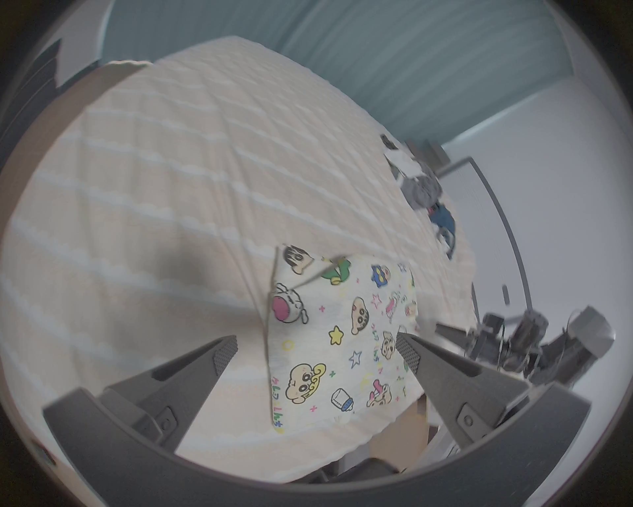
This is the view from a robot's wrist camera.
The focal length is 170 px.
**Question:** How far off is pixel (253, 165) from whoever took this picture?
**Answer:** 246 millimeters.

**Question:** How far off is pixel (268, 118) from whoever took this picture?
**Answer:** 308 millimeters.

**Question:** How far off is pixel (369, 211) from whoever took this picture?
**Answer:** 400 millimeters.

